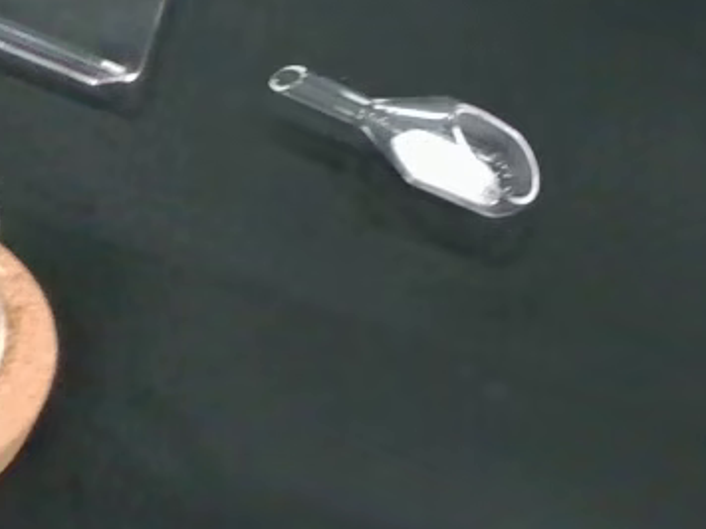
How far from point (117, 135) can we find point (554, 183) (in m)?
0.174

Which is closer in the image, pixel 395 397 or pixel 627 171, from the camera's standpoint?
pixel 395 397

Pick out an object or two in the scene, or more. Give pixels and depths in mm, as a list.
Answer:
- scoop (427, 153): 451 mm

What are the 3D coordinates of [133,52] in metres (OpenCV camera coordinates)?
(-0.075, -0.073, 0.427)

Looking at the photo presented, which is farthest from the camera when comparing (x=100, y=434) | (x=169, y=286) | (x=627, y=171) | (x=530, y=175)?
(x=627, y=171)

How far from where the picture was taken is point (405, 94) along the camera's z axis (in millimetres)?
471

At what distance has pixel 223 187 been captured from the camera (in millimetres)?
417

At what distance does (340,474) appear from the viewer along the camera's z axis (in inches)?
15.15

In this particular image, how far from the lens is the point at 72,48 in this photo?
41.8 cm

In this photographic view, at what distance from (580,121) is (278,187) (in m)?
0.148

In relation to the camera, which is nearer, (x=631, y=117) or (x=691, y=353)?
(x=691, y=353)

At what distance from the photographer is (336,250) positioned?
16.69 inches

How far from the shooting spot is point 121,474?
0.357 m

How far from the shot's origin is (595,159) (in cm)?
49.8

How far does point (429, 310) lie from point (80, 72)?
0.143 meters

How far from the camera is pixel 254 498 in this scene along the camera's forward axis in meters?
0.370

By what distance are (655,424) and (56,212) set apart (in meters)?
0.227

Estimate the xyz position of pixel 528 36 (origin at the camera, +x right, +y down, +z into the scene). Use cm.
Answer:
(7.5, -9.8, 51.7)
